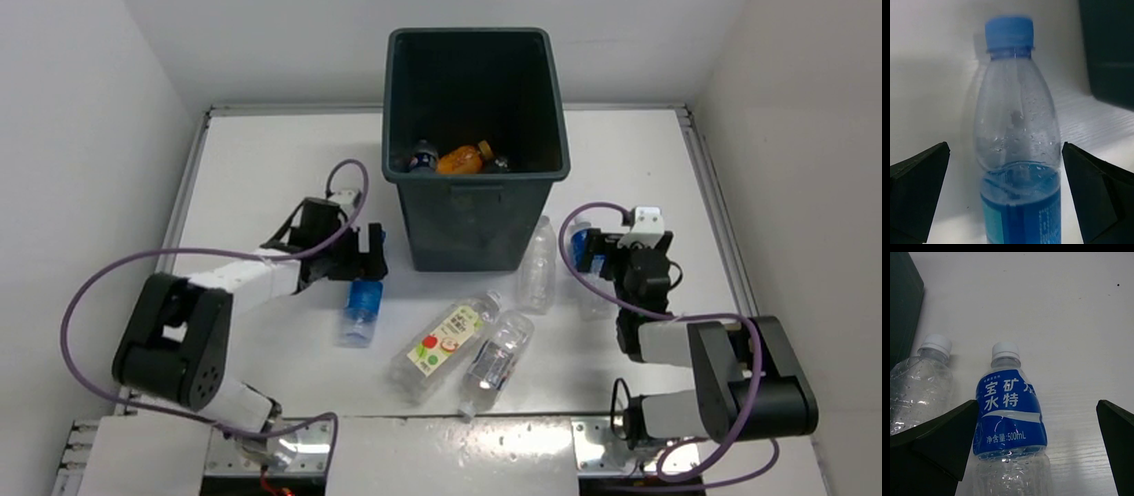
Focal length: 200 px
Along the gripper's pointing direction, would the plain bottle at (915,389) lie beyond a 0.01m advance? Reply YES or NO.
YES.

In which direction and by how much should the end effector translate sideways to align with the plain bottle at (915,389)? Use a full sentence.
The lateral shift required before the jaws line up with the plain bottle at (915,389) is 0.114m to the left.

